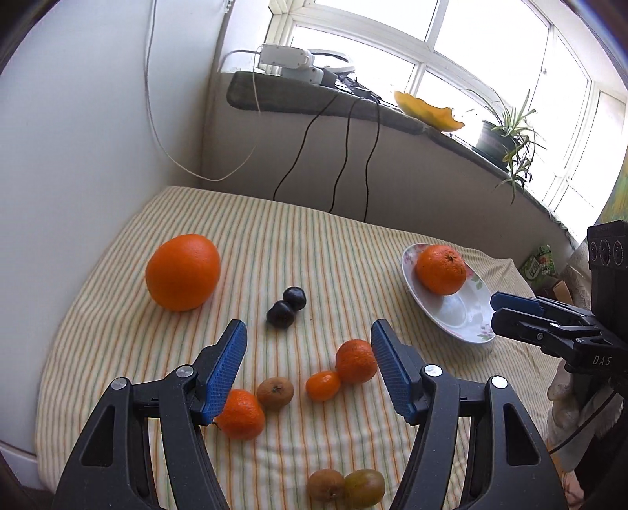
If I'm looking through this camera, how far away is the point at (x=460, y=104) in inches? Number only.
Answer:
37.7
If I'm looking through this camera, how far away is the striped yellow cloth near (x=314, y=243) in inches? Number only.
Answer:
12.7
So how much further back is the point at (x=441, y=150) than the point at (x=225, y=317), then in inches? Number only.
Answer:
9.9
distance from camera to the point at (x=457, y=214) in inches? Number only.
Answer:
22.8
